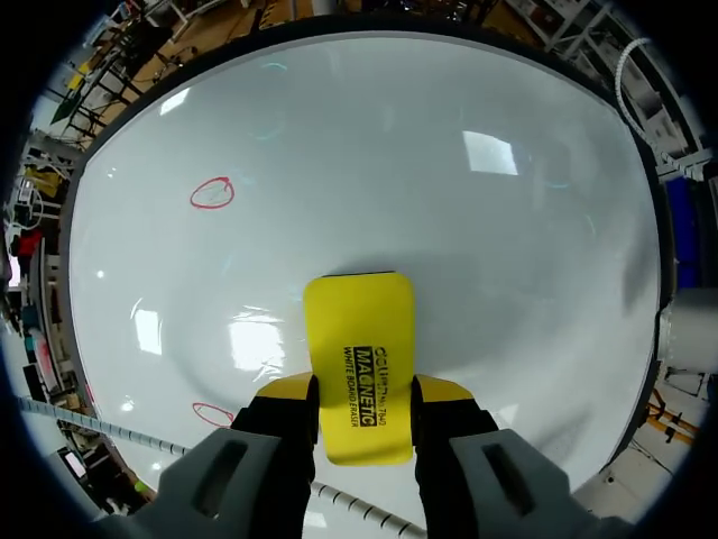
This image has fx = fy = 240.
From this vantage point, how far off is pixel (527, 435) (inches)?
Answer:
4.9 in, roughly.
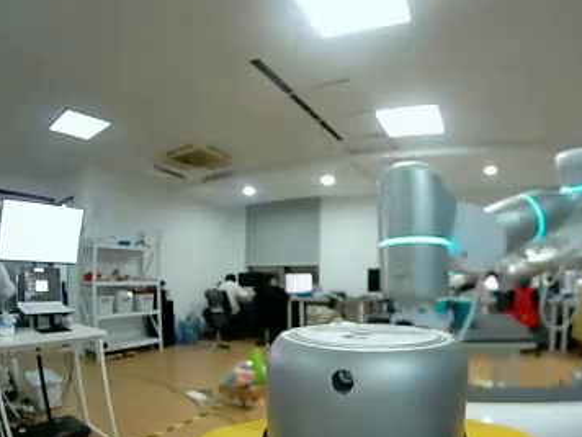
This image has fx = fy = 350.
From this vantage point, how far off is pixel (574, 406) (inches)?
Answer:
17.5 in, roughly.
